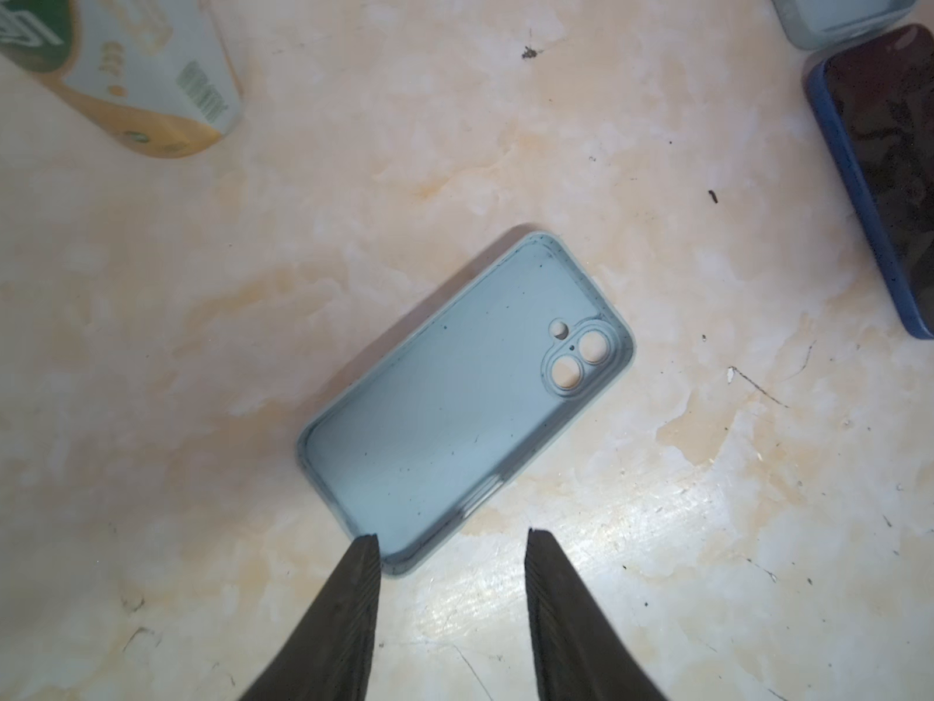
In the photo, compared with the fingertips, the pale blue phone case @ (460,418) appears higher.
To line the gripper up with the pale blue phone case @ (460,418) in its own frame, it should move 0.6 cm to the right and 2.4 cm down.
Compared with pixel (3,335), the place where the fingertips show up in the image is lower.
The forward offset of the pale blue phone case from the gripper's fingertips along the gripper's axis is 8.1 cm.
